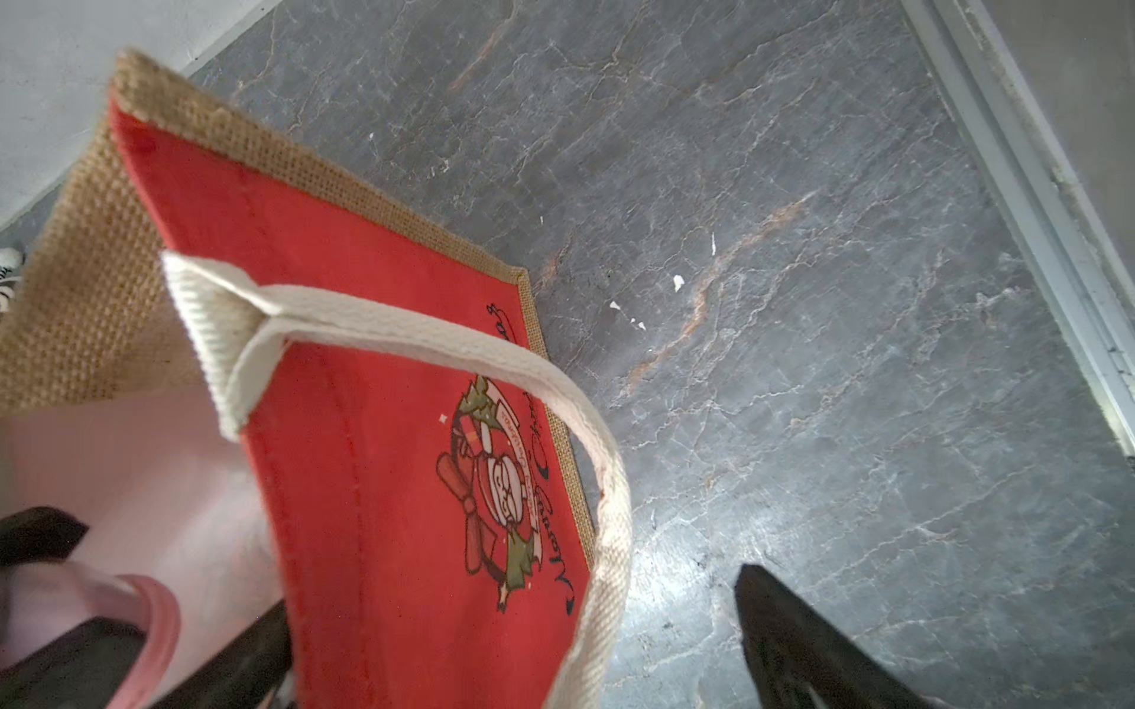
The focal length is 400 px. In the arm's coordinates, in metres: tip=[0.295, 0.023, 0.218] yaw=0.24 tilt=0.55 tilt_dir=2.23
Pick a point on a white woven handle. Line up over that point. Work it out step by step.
White woven handle: at (242, 318)
Going straight down, the gripper lands at: (619, 438)
Gap right in the image ≈ -0.056 m
Gap up in the image ≈ 0.056 m
Image right, in the arm's axes = (cos(yaw), sin(yaw)) = (cos(0.24), sin(0.24)) = (0.971, 0.238)
Image up, in the arm's axes = (-sin(yaw), cos(yaw)) = (-0.238, 0.971)
Move = gap right × image right + gap up × image up = -0.056 × (0.971, 0.238) + 0.056 × (-0.238, 0.971) = (-0.068, 0.041) m
Goal = tip + move = (0.295, 0.023) + (-0.068, 0.041) = (0.227, 0.064) m
Distance to move = √((-0.068)² + 0.041²) = 0.079 m
Lined up to begin with (within 0.02 m)? 0.079 ≥ 0.02, so no
